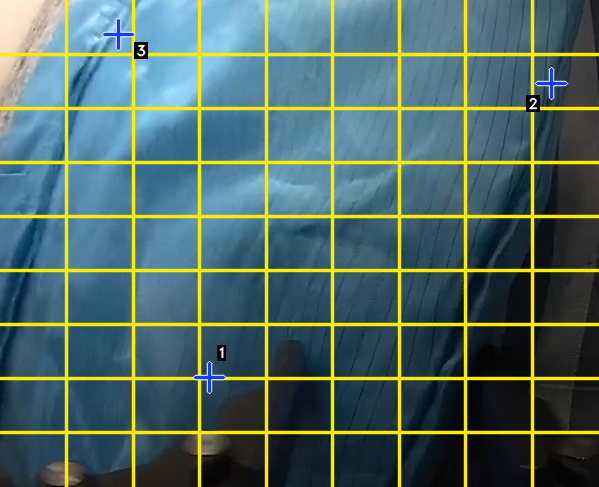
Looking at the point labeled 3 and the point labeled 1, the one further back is the point labeled 3.
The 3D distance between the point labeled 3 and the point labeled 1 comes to 0.250 metres.
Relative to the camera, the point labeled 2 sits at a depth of 0.098 metres.
